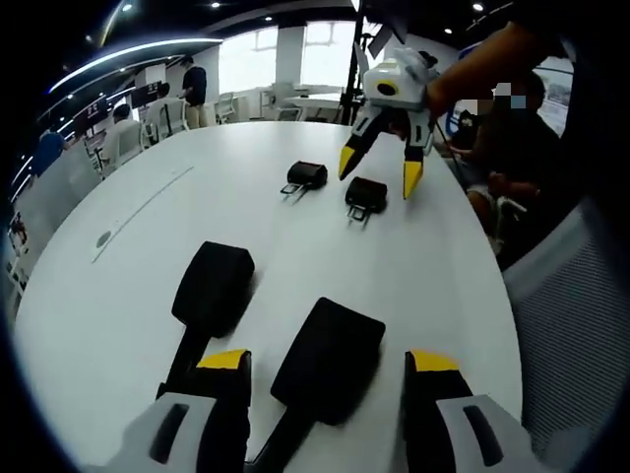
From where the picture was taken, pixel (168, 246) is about 0.196 meters away.
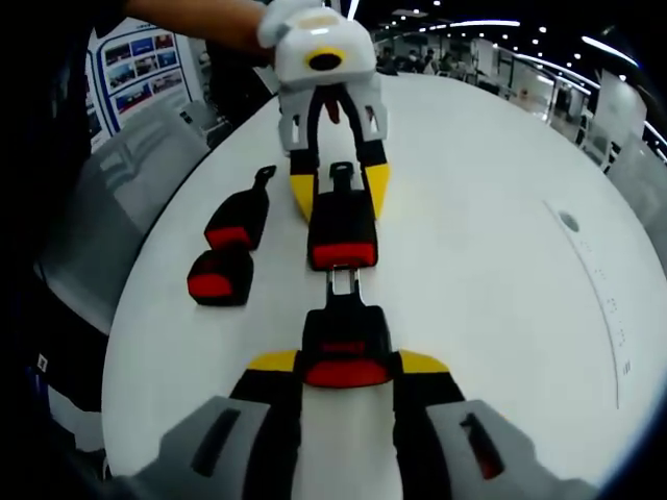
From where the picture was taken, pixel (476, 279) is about 0.147 meters away.
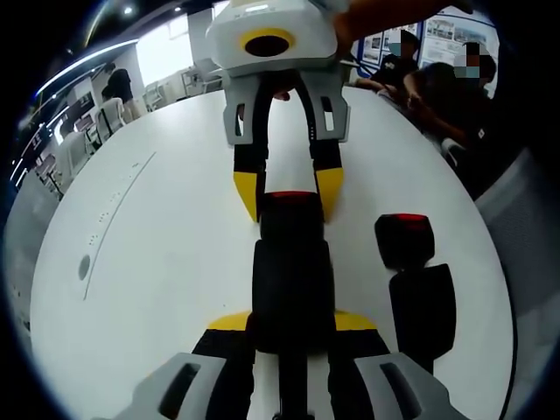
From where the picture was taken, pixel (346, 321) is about 0.086 meters away.
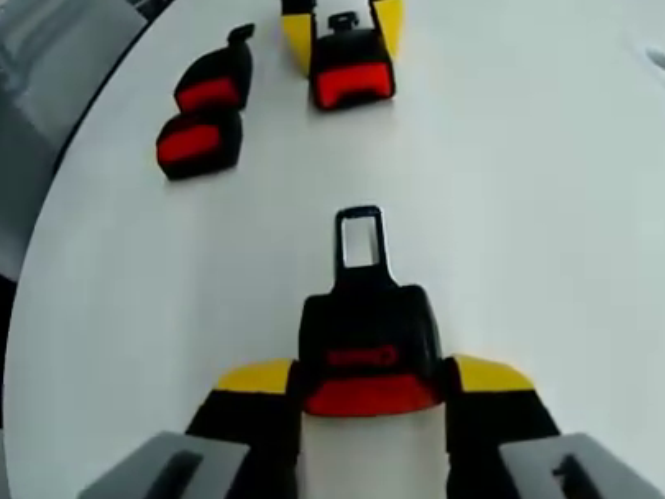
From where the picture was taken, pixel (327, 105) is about 0.193 meters away.
